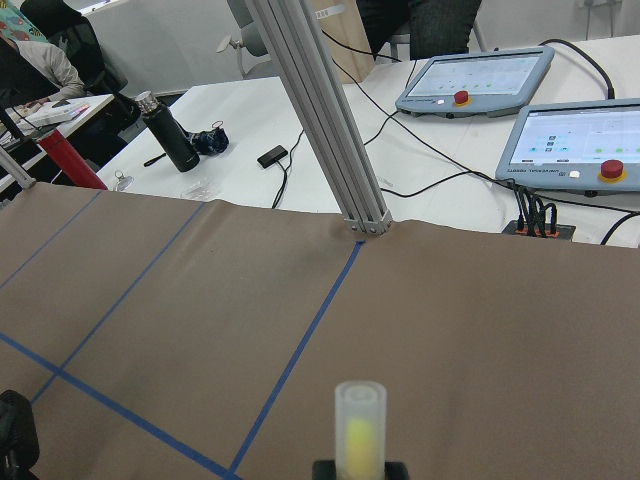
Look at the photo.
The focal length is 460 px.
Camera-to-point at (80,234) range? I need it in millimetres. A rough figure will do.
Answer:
I'd estimate 1051 millimetres.
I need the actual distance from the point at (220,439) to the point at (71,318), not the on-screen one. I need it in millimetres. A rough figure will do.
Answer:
Looks like 448 millimetres.
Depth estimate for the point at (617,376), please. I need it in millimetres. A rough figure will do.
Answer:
Looks like 433 millimetres.
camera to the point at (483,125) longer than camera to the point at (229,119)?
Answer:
no
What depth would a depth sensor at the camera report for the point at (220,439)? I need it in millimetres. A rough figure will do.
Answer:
The camera is 548 millimetres from the point at (220,439).
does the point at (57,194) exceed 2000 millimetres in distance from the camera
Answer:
no
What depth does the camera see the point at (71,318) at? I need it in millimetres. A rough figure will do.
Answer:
834 millimetres from the camera.
